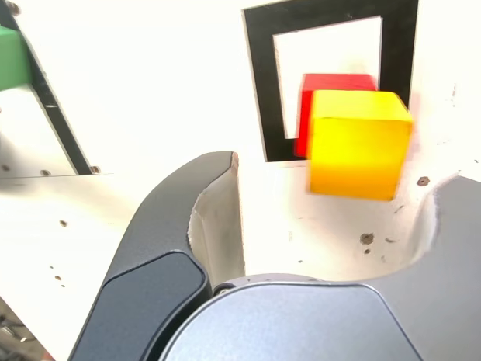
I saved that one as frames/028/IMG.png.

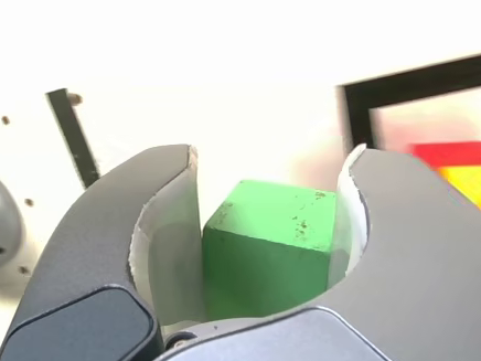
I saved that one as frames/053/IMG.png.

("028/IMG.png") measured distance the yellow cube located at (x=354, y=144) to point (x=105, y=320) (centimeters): 10.9
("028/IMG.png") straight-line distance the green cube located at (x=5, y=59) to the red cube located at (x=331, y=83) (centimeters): 23.6
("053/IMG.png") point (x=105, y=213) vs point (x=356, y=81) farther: point (x=356, y=81)
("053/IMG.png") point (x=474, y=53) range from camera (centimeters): 24.4
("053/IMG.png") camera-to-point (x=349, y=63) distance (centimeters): 25.5
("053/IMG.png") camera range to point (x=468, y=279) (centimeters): 7.0
